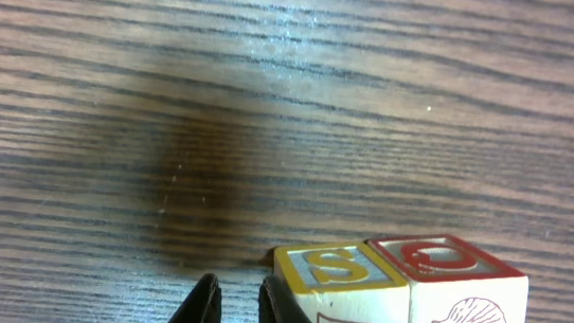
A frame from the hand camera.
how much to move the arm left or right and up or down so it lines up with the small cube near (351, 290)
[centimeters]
2.7 cm right and 1.0 cm up in the gripper frame.
